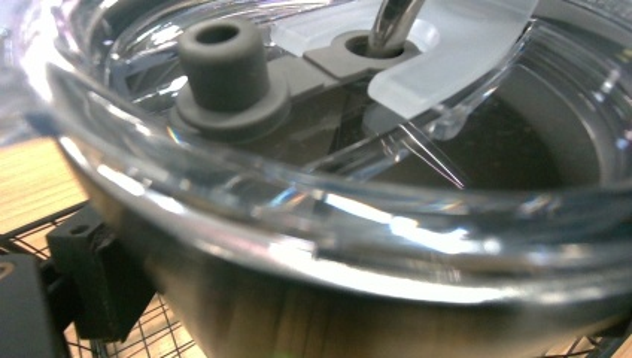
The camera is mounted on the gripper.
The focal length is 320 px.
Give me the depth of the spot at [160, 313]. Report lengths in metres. Approx. 0.180 metres
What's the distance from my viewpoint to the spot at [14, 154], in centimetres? Approx. 24.6 centimetres
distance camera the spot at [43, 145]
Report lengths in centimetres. Approx. 25.2 centimetres
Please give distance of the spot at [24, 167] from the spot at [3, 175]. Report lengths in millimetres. Approx. 13 millimetres
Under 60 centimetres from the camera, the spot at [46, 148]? Yes
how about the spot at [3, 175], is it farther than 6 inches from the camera Yes
